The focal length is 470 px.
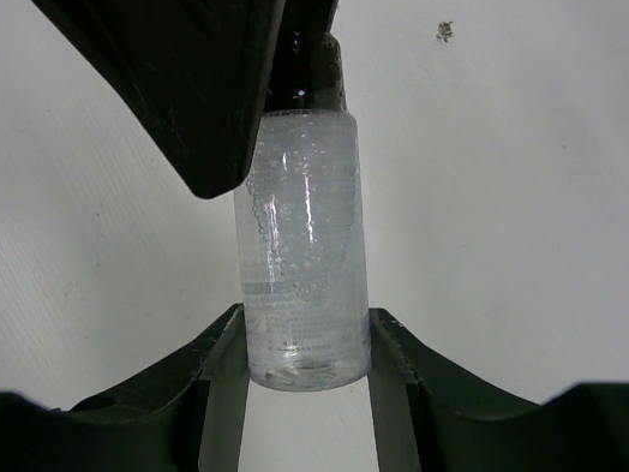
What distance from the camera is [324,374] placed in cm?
11.7

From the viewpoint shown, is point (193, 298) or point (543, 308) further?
point (543, 308)

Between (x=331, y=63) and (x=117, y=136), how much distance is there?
0.865ft

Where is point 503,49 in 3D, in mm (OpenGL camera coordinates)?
(161, 159, -408)

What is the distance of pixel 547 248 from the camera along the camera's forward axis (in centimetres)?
37.9

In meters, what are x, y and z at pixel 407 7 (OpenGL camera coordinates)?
(0.078, 0.191, -0.400)

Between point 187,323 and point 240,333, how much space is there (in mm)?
213

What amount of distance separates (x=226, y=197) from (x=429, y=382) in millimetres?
277

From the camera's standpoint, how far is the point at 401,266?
0.356 metres

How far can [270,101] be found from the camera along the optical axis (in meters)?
0.116

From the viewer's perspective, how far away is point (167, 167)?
0.340 m

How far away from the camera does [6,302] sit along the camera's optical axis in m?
0.305

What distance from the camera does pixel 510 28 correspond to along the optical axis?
1.356 feet

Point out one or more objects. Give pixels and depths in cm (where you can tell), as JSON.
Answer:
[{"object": "black cap", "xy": [310, 66], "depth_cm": 11.7}, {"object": "small clear bottle", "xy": [300, 252]}]

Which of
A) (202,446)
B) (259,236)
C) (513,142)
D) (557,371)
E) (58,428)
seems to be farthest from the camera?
(513,142)

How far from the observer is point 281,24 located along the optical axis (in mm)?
114

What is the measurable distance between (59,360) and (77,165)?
0.440 ft

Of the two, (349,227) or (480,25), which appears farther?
(480,25)
